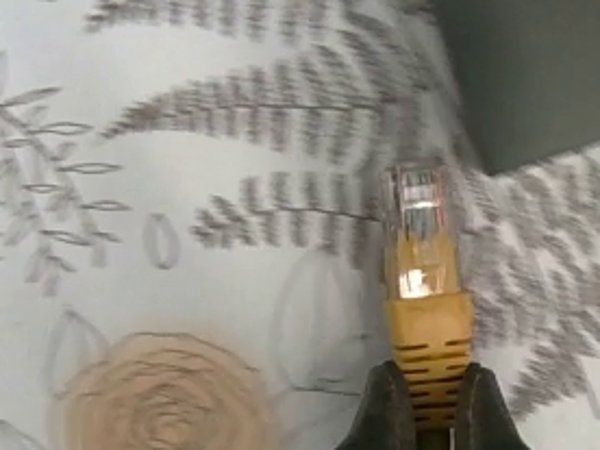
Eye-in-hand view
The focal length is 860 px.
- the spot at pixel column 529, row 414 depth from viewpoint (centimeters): 14.8
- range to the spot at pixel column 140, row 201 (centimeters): 15.4
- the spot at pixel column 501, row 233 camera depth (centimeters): 14.6
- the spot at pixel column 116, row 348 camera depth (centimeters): 15.8
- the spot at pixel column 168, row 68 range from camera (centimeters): 15.1
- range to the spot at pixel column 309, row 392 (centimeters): 15.4
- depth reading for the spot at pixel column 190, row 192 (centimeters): 15.3
